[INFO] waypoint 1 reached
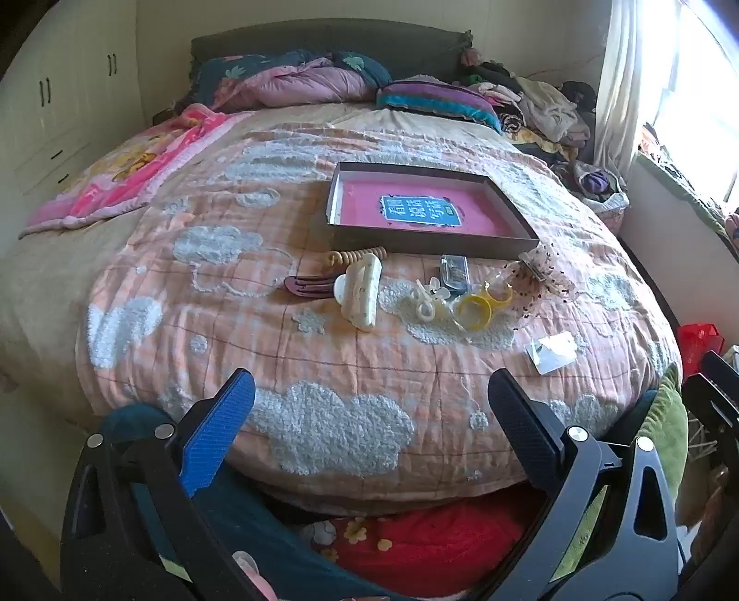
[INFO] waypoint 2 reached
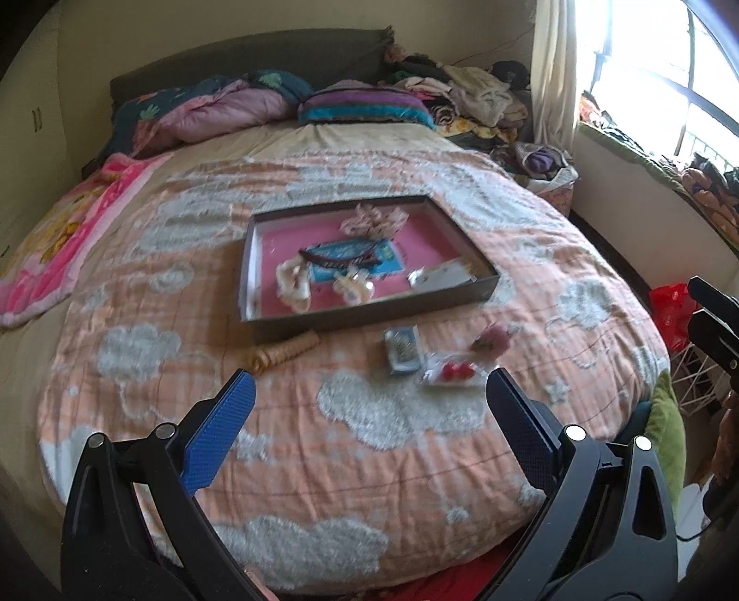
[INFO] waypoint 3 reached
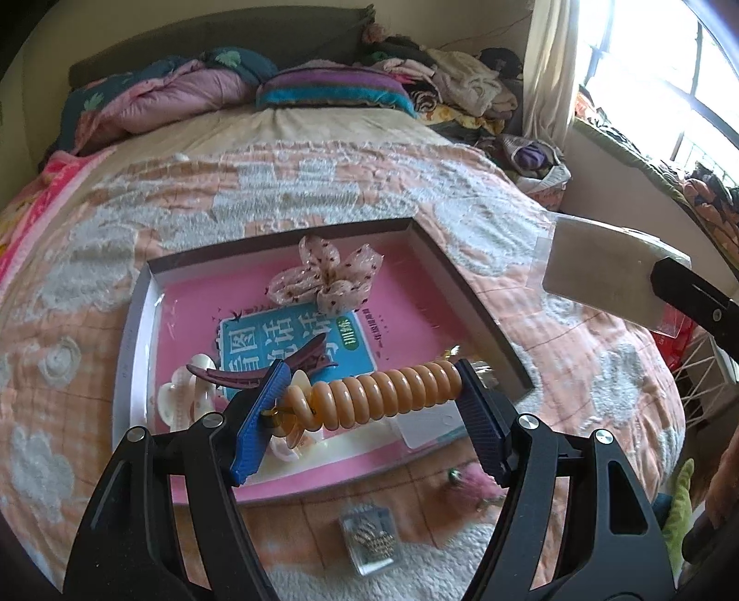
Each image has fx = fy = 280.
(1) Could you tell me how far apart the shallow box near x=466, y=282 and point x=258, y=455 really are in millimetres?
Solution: About 224 mm
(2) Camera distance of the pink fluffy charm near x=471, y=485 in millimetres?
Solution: About 141 mm
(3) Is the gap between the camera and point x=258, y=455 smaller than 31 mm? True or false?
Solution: False
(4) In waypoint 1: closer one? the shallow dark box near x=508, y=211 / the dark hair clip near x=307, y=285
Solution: The dark hair clip
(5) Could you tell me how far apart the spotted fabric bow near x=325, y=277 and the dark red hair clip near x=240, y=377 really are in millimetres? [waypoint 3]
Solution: About 123 mm
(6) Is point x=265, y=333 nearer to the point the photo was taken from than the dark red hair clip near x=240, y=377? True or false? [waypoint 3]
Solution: False
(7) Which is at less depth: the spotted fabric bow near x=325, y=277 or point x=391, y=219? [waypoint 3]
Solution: The spotted fabric bow near x=325, y=277
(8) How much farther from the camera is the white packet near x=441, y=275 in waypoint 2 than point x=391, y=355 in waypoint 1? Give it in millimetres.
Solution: 70 mm
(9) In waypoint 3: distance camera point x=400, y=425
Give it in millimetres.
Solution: About 183 mm
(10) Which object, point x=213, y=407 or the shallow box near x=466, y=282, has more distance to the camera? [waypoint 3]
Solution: The shallow box near x=466, y=282
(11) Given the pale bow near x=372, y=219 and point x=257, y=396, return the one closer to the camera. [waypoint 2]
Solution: Point x=257, y=396
